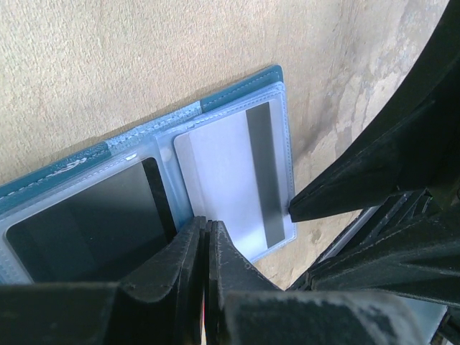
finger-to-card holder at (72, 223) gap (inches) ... 2.4
